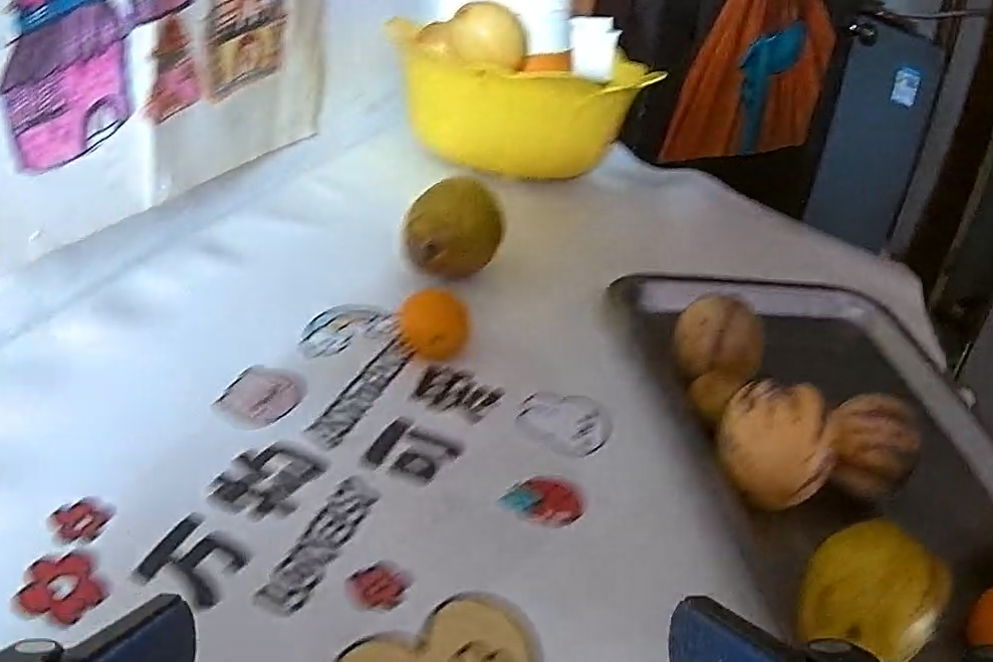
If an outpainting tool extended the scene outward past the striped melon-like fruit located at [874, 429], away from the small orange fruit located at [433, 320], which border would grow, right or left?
right

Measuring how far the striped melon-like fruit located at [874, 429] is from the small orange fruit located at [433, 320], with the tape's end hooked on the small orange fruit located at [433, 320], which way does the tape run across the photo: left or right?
right

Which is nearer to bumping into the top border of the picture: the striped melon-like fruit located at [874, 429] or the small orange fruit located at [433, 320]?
the small orange fruit

